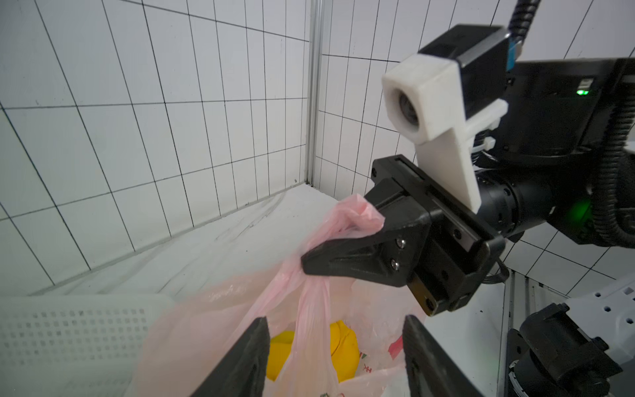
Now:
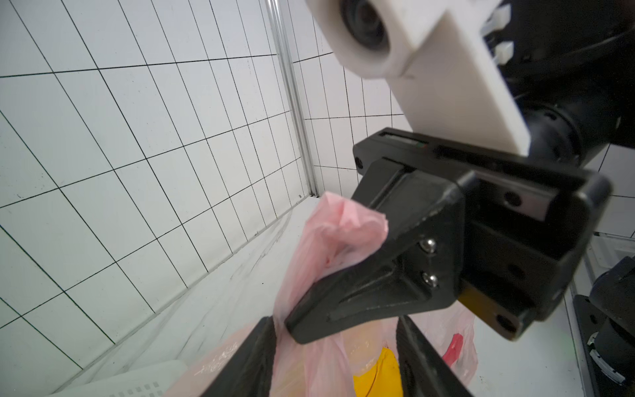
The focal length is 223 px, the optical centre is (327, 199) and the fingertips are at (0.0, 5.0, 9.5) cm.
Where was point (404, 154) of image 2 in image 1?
[407, 181]
